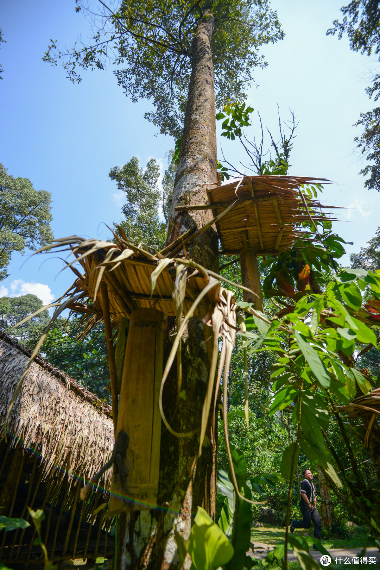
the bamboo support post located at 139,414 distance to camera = 1331 mm
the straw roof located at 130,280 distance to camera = 1530 mm
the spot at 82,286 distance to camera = 1540 mm
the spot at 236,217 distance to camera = 2242 mm
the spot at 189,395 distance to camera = 1584 mm
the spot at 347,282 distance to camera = 1553 mm
